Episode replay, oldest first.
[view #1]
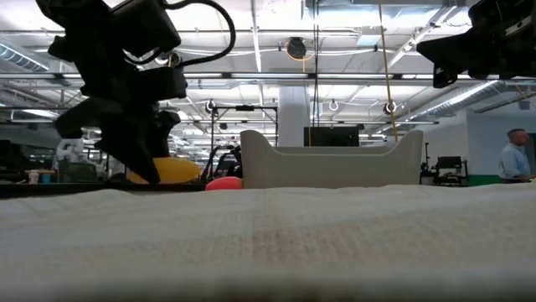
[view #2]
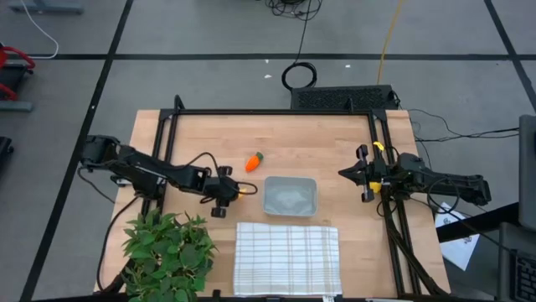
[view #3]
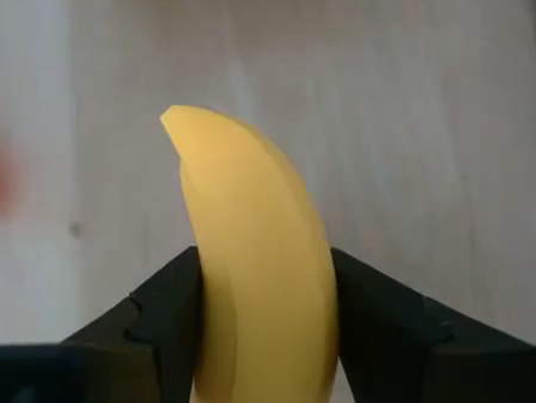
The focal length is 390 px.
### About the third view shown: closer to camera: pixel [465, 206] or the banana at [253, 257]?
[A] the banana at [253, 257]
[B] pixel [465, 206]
[A] the banana at [253, 257]

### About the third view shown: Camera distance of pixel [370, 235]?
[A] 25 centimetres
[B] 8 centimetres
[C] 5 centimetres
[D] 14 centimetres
[D] 14 centimetres

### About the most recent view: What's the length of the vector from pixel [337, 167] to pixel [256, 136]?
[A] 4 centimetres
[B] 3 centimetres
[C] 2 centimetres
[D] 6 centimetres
[D] 6 centimetres

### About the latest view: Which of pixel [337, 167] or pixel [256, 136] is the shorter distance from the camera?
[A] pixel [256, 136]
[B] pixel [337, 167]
[A] pixel [256, 136]

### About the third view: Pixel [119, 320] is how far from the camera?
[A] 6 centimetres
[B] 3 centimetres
[A] 6 centimetres

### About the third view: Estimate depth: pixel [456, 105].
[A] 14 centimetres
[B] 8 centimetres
[A] 14 centimetres

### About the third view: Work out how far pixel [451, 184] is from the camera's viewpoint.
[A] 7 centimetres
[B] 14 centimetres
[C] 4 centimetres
[B] 14 centimetres

